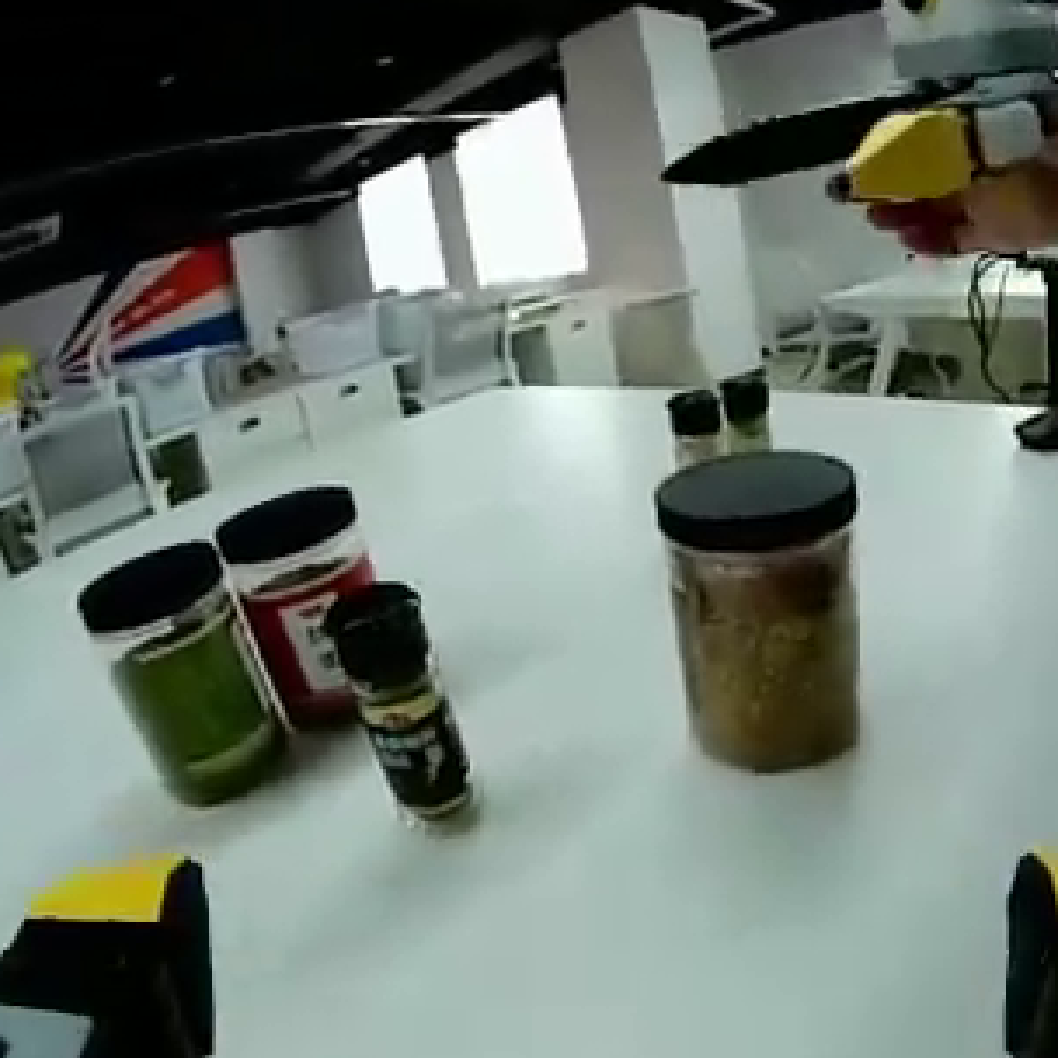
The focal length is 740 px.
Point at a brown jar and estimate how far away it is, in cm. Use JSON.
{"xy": [756, 523], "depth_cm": 26.8}
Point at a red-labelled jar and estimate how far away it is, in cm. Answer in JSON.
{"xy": [297, 555], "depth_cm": 35.7}
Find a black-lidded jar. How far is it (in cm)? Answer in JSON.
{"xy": [377, 628], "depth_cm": 26.8}
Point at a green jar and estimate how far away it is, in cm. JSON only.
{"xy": [158, 617], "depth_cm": 30.2}
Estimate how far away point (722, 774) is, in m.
0.313
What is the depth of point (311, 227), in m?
6.636
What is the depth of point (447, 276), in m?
6.022
